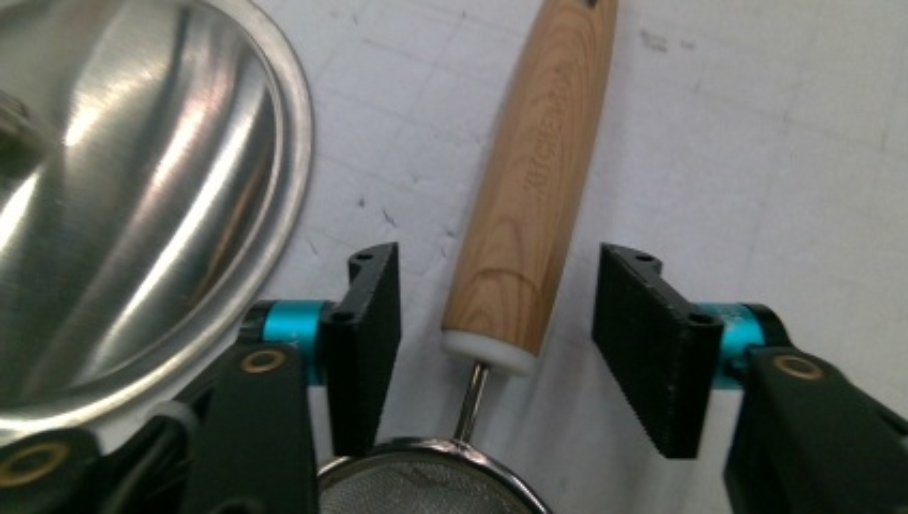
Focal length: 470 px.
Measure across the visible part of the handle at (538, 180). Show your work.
Physical span ≈ 2.2 cm
Endpoints: (489, 167), (580, 191)
Apparent span = √((580 − 489)² + (191 − 167)²) = 94 px
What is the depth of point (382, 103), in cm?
13.3
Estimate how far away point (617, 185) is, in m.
0.122
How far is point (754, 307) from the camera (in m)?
0.075
